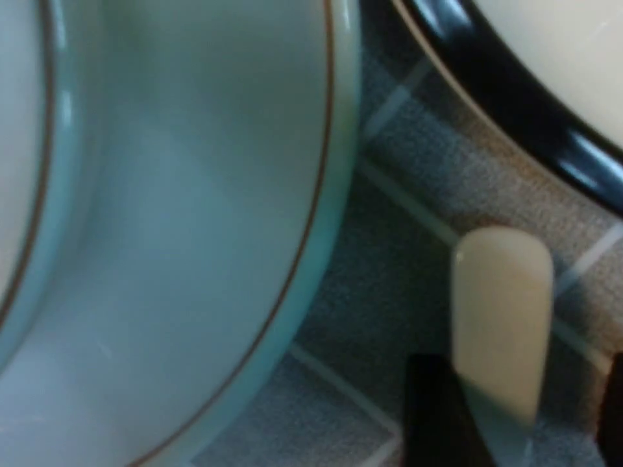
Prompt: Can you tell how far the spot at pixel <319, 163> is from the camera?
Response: It's 3.8 inches away.

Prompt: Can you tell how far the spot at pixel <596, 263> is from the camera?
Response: It's 4.4 inches away.

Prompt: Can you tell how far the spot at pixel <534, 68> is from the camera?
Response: It's 3.5 inches away.

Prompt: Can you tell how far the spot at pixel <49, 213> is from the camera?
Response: It's 4.3 inches away.

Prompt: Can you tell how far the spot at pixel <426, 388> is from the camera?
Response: It's 4.0 inches away.

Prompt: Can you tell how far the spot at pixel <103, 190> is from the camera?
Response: It's 4.3 inches away.

